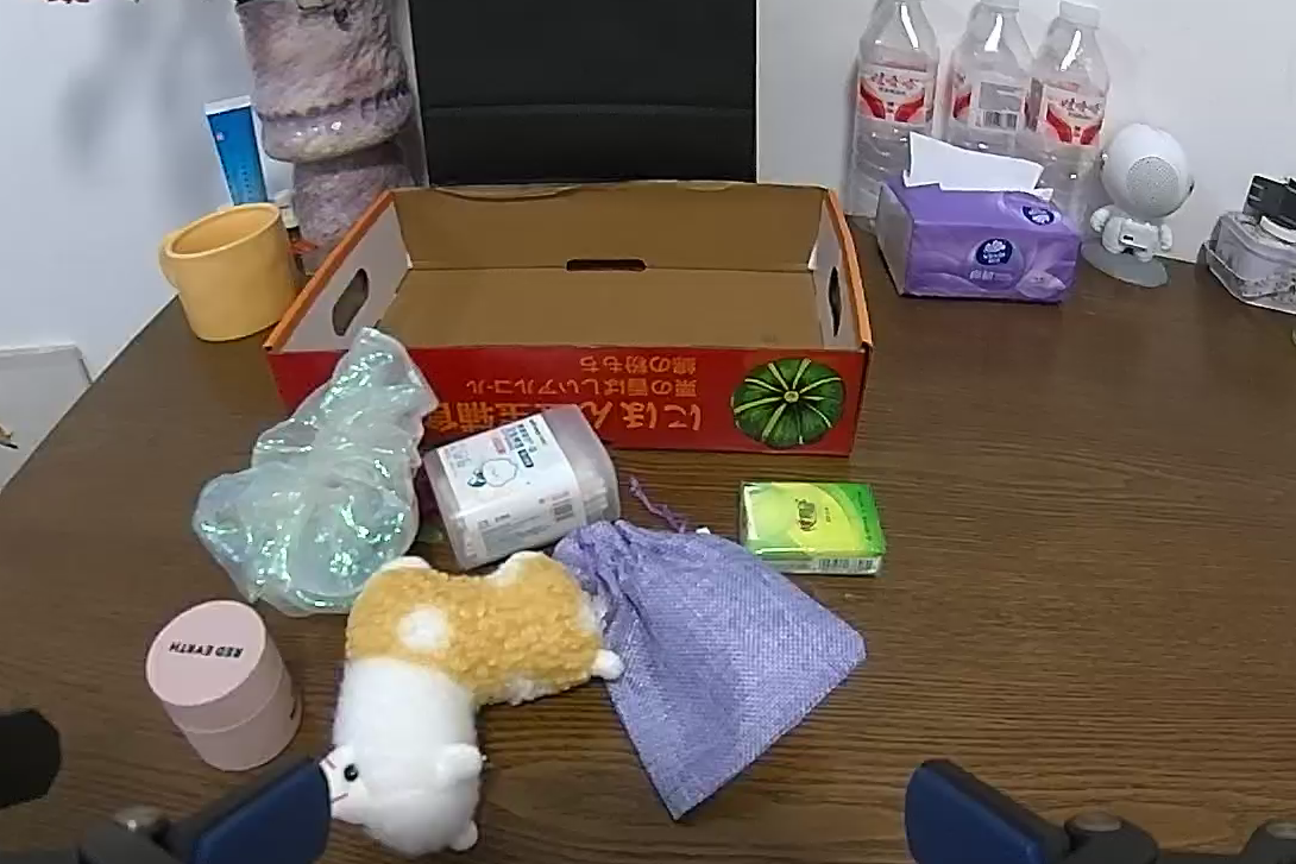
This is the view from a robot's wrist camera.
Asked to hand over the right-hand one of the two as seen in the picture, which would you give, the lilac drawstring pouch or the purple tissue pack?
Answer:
The purple tissue pack
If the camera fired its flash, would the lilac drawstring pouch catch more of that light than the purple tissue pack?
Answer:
Yes
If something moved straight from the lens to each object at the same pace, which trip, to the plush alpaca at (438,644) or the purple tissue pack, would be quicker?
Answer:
The plush alpaca
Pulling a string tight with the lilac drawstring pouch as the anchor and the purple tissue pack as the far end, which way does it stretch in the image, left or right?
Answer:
Right
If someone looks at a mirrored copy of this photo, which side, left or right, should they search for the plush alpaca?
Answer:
Right
